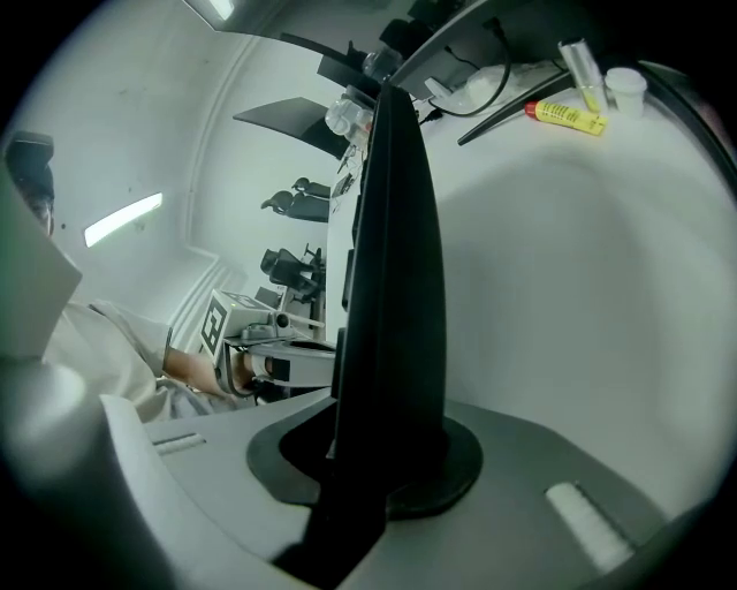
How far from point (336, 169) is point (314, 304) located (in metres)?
2.135

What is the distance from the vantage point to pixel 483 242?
12.7cm

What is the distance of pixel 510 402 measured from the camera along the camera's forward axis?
7.9 cm

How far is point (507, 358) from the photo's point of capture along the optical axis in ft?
0.296

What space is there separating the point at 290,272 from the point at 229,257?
200.4 centimetres

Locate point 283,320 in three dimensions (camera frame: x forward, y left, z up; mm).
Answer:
(211, 107, -28)

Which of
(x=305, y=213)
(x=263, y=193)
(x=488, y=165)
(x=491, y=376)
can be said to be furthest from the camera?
(x=263, y=193)

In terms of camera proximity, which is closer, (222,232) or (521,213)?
(521,213)

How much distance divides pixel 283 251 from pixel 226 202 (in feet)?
5.596

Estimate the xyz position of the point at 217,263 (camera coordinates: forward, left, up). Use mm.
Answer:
(2756, 2934, 707)

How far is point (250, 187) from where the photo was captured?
2.264 m

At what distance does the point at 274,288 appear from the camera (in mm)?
3038

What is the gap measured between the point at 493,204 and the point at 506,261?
2.29 inches

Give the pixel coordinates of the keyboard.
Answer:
[392,229]

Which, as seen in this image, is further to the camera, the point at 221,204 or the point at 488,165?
the point at 221,204

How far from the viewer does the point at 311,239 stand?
2.973 metres

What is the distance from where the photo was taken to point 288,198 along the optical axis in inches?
43.58

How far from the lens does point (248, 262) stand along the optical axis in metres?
3.053
